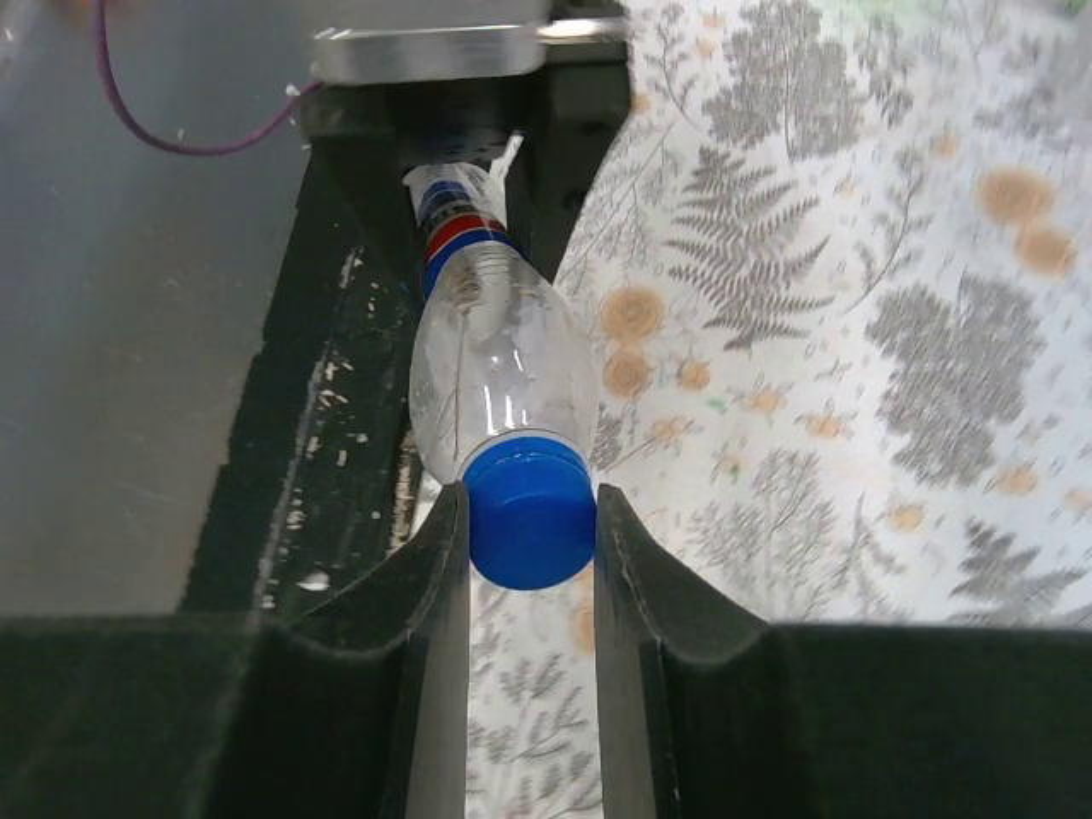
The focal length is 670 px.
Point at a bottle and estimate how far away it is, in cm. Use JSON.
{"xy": [502, 374], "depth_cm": 16.7}
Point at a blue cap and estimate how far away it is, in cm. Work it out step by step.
Location: (529, 485)
Edge pixels: (523, 438), (539, 587)
Apparent size = √((539 - 523)² + (587 - 438)²) = 150 px
Physical size ≈ 3.3 cm
Distance = focal length · physical size / apparent size = 670 · 3.3 / 150 = 14.7 cm
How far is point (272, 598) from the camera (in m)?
0.398
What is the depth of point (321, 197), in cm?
50.9
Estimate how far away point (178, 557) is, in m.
0.419
